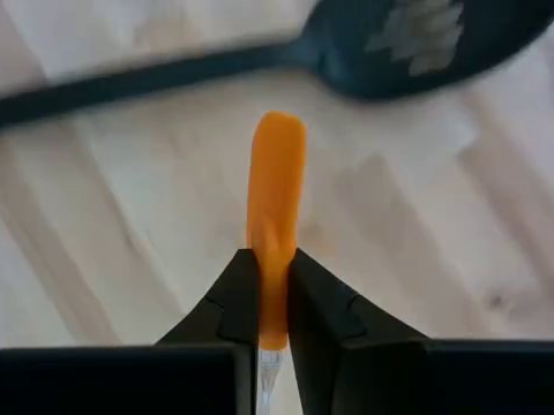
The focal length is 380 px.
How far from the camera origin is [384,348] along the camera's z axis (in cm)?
4.6

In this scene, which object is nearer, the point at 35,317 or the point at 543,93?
the point at 543,93

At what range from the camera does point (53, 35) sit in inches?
7.94

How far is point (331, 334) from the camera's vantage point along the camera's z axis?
0.06 metres

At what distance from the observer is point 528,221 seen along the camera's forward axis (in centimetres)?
19.1

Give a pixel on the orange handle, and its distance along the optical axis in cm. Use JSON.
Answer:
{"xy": [274, 271], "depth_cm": 9.4}

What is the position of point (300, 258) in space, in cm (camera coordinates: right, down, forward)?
(0.6, 1.3, 9.7)

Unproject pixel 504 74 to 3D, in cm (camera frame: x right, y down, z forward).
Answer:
(10.7, -6.3, 18.8)

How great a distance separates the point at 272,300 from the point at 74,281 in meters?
0.17

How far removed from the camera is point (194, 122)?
0.20 metres

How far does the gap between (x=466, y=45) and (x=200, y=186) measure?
0.14 metres

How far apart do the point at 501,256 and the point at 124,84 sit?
206 mm

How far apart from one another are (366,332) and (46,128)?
216 millimetres

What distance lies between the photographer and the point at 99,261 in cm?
20.8

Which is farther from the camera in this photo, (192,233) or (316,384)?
(192,233)

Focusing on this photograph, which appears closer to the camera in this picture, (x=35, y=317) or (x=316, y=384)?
(x=316, y=384)

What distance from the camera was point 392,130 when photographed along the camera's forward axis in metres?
0.19

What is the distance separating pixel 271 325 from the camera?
0.304 feet
